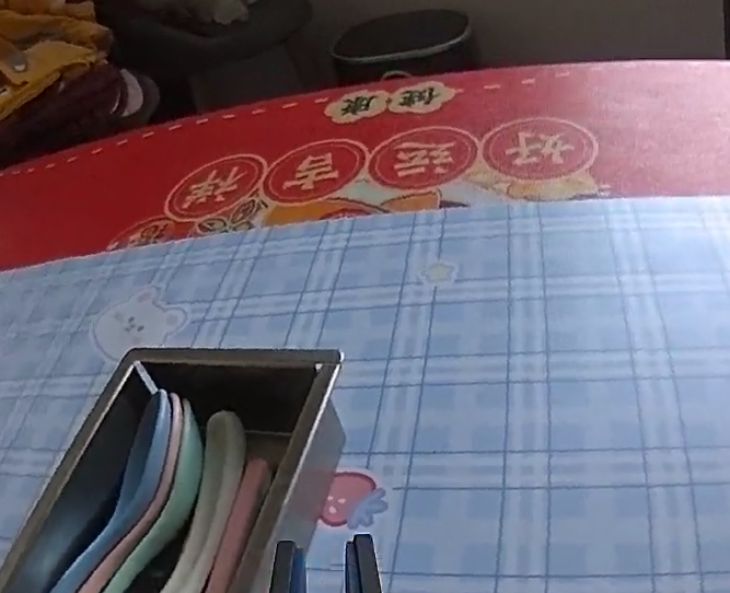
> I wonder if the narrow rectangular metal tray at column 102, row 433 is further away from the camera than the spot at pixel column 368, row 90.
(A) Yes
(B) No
(B)
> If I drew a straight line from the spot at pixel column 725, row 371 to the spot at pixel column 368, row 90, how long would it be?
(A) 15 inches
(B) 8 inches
(A)
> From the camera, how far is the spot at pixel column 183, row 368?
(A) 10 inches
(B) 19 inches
(A)
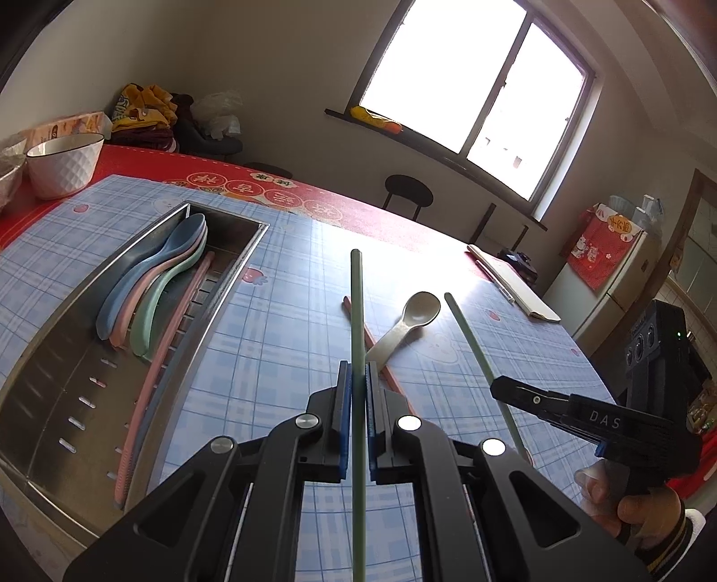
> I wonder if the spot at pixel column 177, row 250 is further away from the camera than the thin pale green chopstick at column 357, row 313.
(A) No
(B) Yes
(B)
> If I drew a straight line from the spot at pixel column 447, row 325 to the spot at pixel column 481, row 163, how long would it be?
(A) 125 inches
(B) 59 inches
(B)
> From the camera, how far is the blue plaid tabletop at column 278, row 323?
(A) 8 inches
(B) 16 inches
(A)
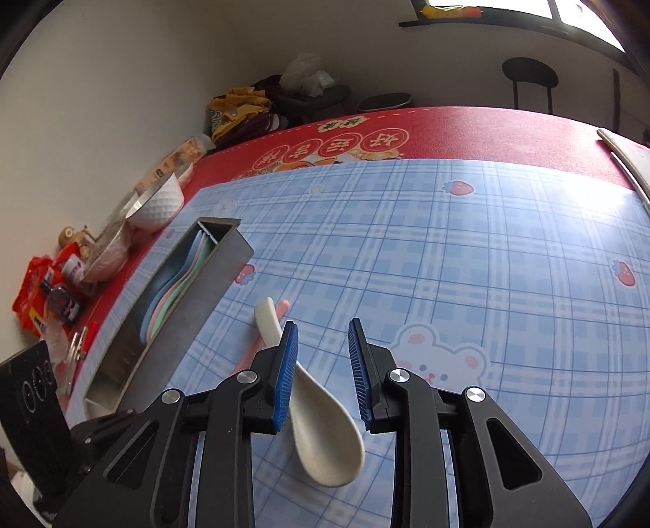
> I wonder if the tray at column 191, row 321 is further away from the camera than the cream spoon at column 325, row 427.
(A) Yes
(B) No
(A)
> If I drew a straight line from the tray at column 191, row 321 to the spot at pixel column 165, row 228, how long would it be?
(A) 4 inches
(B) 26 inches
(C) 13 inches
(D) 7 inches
(C)
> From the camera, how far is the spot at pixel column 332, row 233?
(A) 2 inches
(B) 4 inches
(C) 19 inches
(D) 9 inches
(D)
